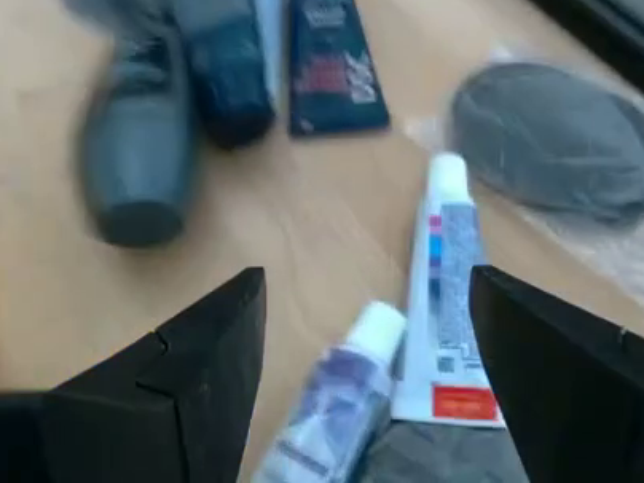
Rotating the picture 90 degrees counterclockwise, which would sit farther right, the grey bottle at <137, 149> or the dark tube at <330, 53>?
=> The grey bottle.
If the round grey packet at <569, 141> and the grey bottle at <137, 149> traded places in a tray, with the round grey packet at <569, 141> moving to where the grey bottle at <137, 149> is, which way in the image would the round grey packet at <569, 141> move, right or left?
=> Left.
Which way, rightward or leftward in the camera's view, must the round grey packet at <569, 141> be slid to knock into the dark tube at <330, 53>?
=> Leftward.
Of the two upright gridlines in a rule-of-thirds overlay, which one, left or right, is more distant from the white tube at <445, 292>?
=> Left.
Which is horizontally closer to the right edge of the image, the dark tube at <330, 53> or the grey bottle at <137, 149>?
=> The dark tube.
Suppose the picture is mirrored left-to-right. Is the white tube at <445, 292> then to the right or left of the small pale bottle at <338, 386>?
=> Left.
